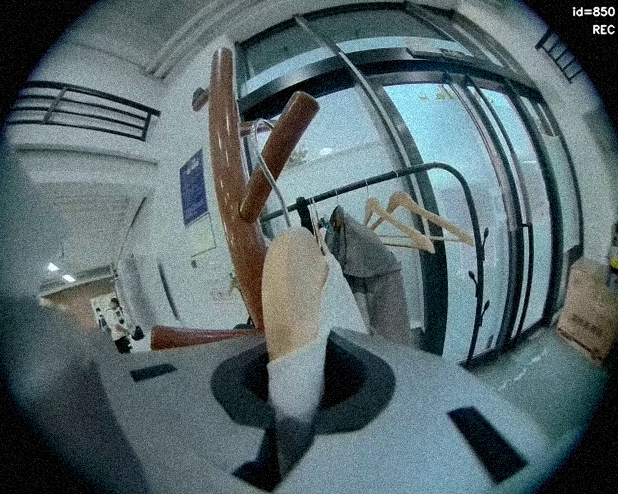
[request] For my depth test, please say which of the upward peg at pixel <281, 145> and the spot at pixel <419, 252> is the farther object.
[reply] The spot at pixel <419, 252>.
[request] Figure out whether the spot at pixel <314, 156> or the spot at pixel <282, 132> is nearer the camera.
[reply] The spot at pixel <282, 132>.
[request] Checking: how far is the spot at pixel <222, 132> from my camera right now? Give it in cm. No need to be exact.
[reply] 10 centimeters.
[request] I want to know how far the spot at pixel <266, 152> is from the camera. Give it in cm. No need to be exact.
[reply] 8 centimeters.
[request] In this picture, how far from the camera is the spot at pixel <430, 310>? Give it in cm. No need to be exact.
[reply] 72 centimeters.
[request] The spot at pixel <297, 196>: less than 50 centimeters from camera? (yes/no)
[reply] No.
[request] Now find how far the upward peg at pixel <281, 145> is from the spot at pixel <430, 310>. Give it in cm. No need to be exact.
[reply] 110 centimeters.
